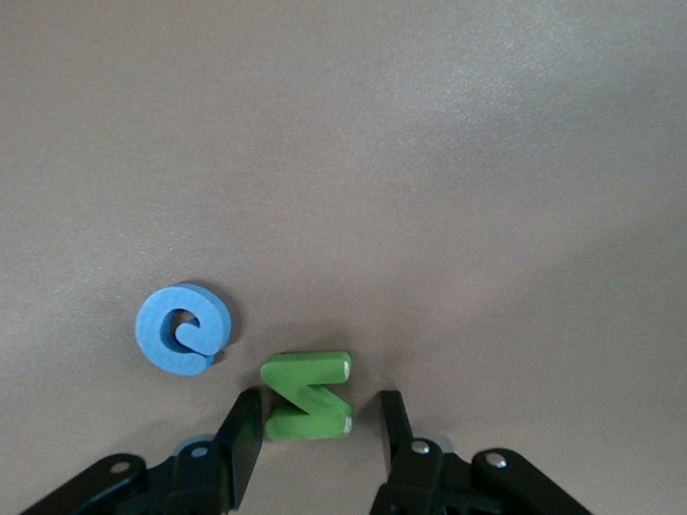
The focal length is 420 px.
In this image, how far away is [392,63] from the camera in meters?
0.142

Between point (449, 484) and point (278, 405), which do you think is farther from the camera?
point (278, 405)

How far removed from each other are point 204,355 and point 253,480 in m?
0.055

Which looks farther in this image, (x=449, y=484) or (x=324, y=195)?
(x=324, y=195)

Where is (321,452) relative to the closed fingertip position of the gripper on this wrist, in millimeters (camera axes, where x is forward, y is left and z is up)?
(-6, -1, -14)

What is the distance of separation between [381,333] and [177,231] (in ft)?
0.272

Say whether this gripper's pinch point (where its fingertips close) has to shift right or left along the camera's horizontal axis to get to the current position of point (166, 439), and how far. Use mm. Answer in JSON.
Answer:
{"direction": "left", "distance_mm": 58}

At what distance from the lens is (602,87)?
14.1cm

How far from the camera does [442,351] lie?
15.3cm

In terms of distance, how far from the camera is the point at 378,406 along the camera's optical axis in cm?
15.6

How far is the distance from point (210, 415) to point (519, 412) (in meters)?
0.116

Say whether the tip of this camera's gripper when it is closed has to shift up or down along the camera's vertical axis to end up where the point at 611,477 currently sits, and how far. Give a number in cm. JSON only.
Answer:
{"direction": "down", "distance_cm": 2.4}

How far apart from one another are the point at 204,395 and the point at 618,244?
162mm

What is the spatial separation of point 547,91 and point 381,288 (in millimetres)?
89

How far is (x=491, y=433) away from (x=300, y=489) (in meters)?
0.076

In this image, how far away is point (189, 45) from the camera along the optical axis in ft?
0.470

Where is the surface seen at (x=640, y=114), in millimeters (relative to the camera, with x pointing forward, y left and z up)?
(142, -102, 50)

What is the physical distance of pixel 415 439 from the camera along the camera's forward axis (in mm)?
117

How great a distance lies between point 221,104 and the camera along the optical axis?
14.5 cm

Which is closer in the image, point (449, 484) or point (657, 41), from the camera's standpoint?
point (449, 484)

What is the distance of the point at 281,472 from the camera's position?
0.160 m

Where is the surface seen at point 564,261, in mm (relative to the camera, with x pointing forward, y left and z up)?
(148, -78, -1)

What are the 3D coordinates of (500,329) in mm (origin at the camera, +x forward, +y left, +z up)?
(151, -56, -26)

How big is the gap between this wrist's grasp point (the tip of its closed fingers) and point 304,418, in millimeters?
18

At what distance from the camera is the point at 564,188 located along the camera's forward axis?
0.476ft
